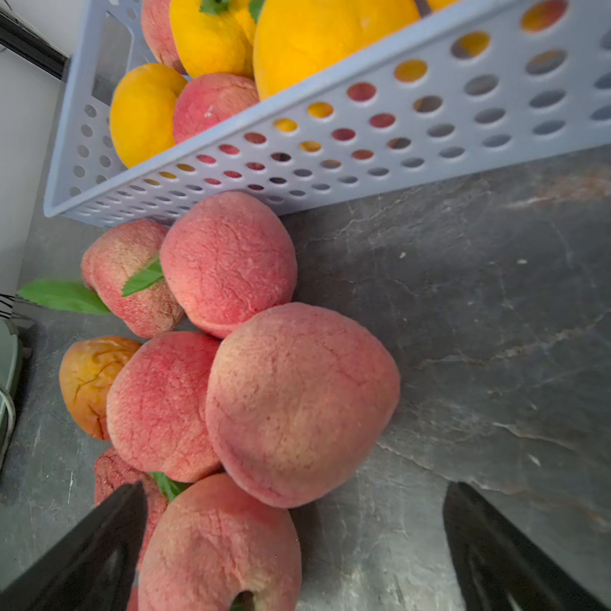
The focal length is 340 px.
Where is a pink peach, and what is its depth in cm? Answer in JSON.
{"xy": [229, 251], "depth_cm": 14.4}
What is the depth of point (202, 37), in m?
0.19
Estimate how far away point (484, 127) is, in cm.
11.6
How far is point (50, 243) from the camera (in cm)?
47.7
